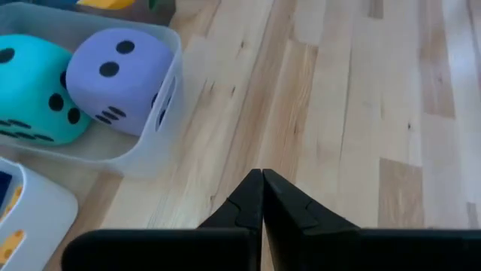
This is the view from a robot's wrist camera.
gripper aperture needed for the purple die seen at (x=120, y=75)?
a) 3.2 inches b) 1.9 inches c) 1.2 inches
Answer: a) 3.2 inches
Measure the straight-line distance from the purple die seen at (x=120, y=75) to the teal die seen at (x=34, y=89).
a) 2.9 inches b) 1.5 inches
Answer: a) 2.9 inches
What's the distance from my viewpoint to the purple die seen at (x=120, y=75)?
a) 4.5 inches b) 8.1 inches
Answer: b) 8.1 inches
